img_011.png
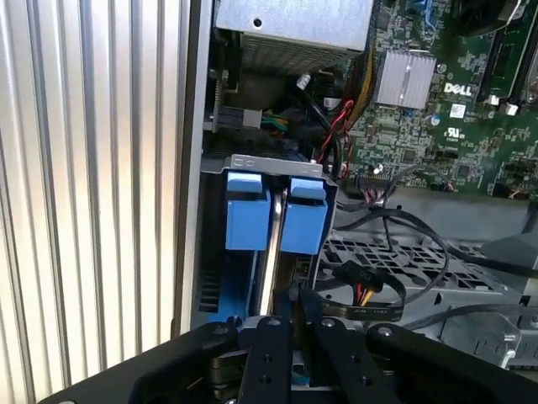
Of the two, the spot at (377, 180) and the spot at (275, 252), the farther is the spot at (377, 180).
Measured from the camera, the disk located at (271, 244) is 17.7 centimeters away.
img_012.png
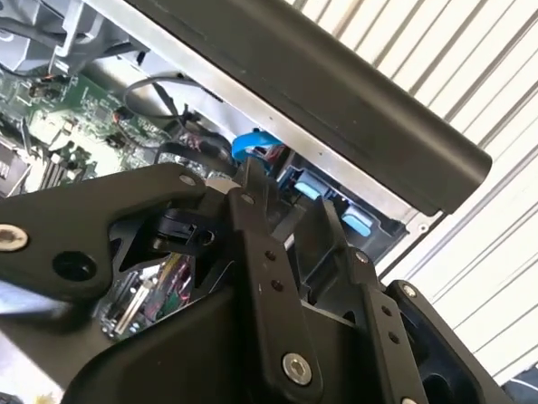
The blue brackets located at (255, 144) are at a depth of 18.5 centimeters.
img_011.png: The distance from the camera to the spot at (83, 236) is 33.1 centimeters.
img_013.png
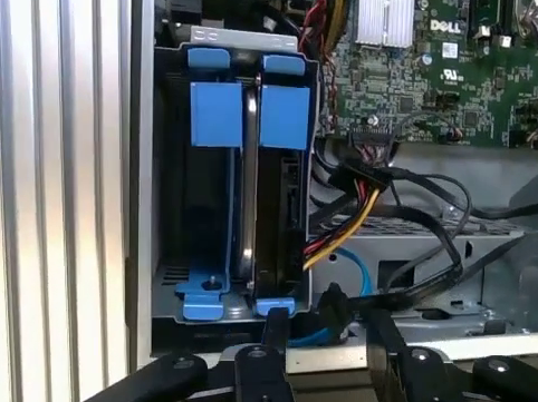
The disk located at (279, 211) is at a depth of 19.6 centimeters.
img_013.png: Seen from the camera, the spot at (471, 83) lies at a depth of 34.7 centimeters.
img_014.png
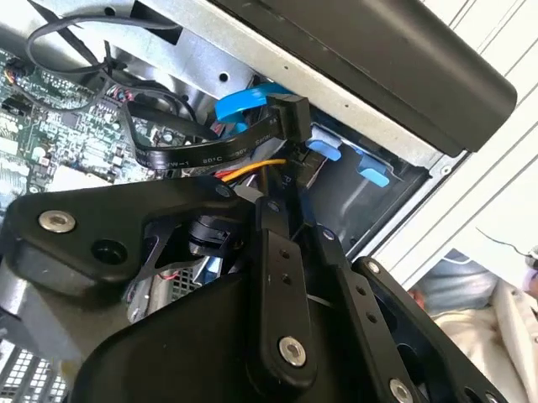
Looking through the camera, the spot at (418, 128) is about 13.7 centimeters away.
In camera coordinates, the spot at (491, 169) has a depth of 38.7 centimeters.
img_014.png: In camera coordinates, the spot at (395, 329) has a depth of 9.9 centimeters.
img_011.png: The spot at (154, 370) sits 8.5 centimeters from the camera.
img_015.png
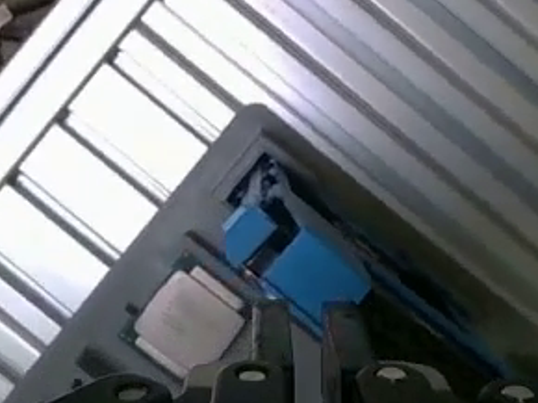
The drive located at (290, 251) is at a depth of 21.2 centimeters.
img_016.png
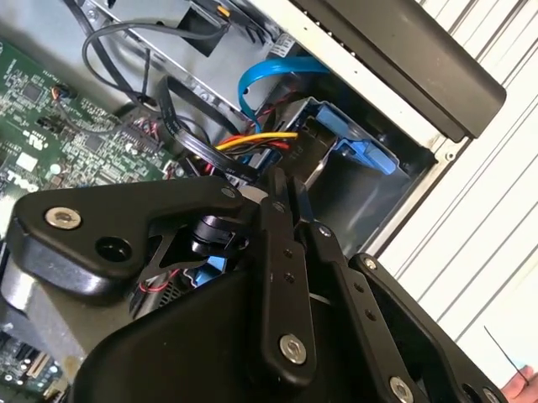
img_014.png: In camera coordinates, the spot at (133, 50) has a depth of 16.9 centimeters.
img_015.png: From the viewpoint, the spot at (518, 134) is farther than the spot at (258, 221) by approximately 15.8 centimeters.
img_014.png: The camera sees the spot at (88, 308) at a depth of 6.6 centimeters.
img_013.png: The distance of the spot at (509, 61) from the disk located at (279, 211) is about 27.6 centimeters.
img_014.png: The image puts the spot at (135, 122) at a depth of 27.1 centimeters.
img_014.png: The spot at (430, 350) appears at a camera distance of 8.7 centimeters.
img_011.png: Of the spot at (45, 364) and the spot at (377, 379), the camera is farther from the spot at (45, 364).
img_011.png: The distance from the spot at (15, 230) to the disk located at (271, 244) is 29.0 centimeters.
